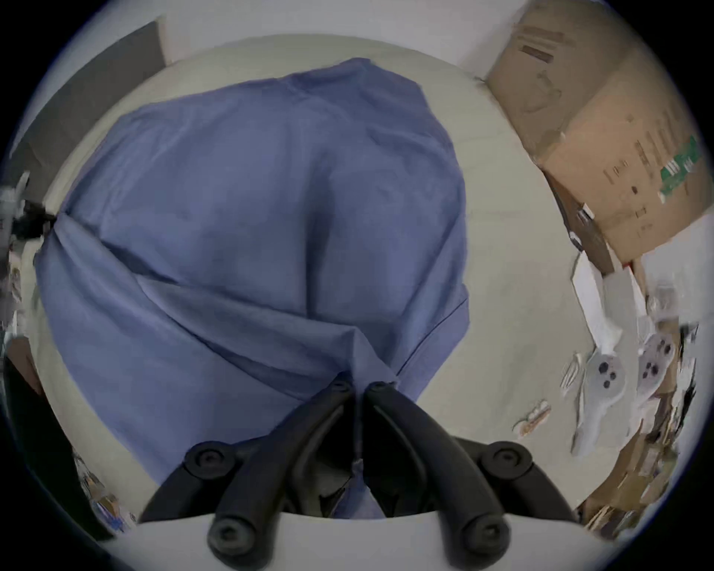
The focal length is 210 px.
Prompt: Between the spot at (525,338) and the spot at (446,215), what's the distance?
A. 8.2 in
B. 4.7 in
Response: B

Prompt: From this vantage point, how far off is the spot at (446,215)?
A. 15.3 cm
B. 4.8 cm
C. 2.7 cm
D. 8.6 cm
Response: A

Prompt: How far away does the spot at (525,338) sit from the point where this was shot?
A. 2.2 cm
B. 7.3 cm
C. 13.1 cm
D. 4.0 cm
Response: C

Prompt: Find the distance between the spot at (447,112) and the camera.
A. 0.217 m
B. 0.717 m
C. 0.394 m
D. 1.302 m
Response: A

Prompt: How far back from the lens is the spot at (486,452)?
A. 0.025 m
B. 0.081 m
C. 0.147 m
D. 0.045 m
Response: D

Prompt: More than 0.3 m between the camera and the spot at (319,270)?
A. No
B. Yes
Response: A

